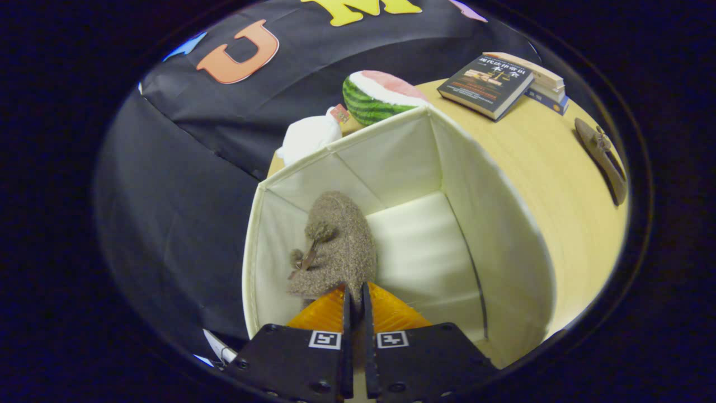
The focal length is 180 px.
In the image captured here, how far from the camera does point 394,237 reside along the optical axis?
0.236 meters

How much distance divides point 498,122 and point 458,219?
29.0 cm

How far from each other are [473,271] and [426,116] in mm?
194

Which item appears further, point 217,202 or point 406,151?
point 217,202

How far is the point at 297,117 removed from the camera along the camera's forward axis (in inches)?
22.67

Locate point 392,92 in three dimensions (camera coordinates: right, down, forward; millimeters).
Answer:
(48, -212, 238)

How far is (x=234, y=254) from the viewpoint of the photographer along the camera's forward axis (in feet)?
2.158

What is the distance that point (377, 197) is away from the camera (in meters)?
0.235

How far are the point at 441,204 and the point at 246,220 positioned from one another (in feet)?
2.806

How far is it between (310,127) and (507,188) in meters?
0.346

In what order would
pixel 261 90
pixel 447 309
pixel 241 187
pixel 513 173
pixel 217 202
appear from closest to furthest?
pixel 447 309, pixel 513 173, pixel 261 90, pixel 217 202, pixel 241 187

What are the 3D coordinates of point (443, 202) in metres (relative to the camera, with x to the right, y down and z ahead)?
(0.110, -0.003, 0.231)

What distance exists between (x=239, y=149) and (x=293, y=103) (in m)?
0.351

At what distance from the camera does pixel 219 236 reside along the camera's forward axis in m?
0.605

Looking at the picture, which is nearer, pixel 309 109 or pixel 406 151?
pixel 406 151

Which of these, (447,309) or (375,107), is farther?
(375,107)

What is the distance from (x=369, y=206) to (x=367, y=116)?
181 millimetres

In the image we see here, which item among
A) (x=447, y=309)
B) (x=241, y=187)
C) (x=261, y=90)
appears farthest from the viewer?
(x=241, y=187)

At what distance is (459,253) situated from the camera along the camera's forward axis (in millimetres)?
185

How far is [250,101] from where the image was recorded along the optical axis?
1.506 feet

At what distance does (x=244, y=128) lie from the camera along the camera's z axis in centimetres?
54.9

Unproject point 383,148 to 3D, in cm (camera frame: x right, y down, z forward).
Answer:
(1.9, -6.1, 16.2)

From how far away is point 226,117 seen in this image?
47.6 cm
